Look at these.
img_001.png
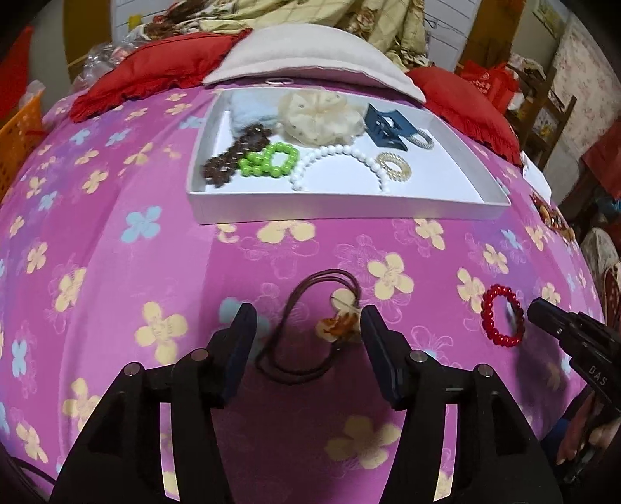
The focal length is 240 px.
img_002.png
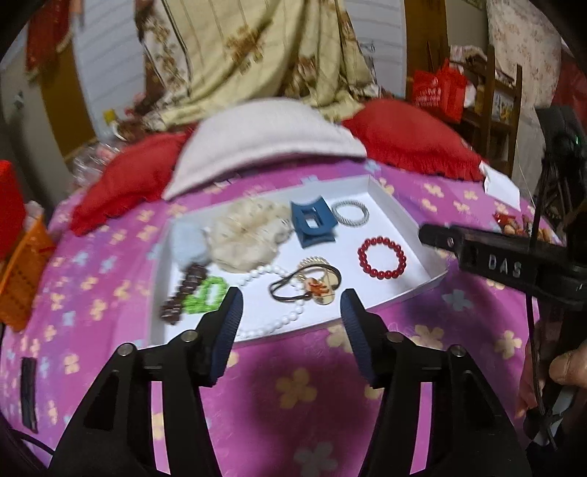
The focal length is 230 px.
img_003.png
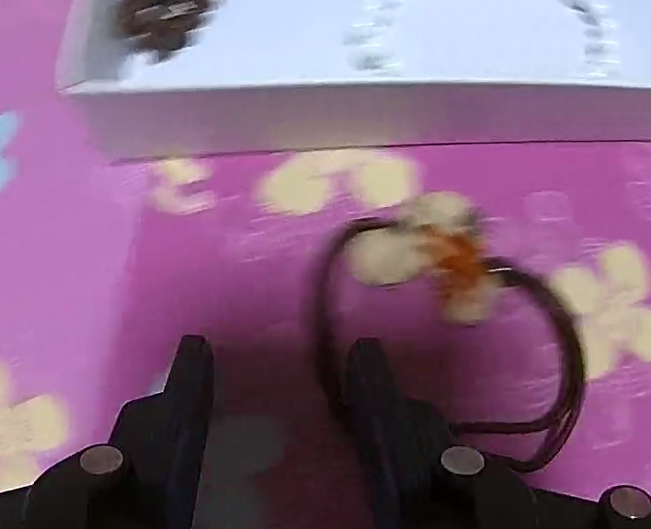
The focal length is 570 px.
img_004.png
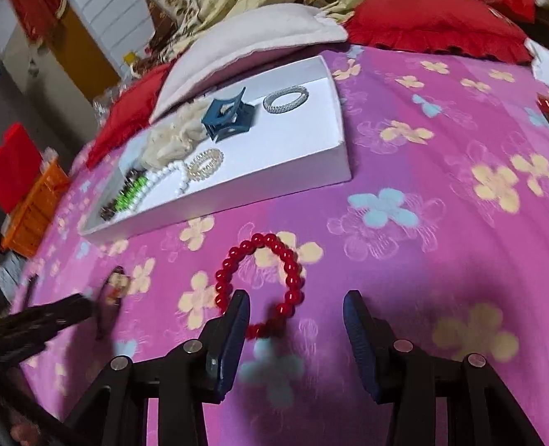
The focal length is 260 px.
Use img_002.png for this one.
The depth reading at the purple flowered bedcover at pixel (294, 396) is 6.7 inches.
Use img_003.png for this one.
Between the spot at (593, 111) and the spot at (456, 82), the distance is 1.8 inches.
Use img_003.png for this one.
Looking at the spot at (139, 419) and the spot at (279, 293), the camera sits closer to the spot at (139, 419).
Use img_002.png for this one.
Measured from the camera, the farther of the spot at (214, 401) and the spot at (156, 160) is the spot at (156, 160).
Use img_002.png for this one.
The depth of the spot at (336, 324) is 8.5 inches.
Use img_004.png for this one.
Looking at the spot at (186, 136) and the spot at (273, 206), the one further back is the spot at (186, 136).
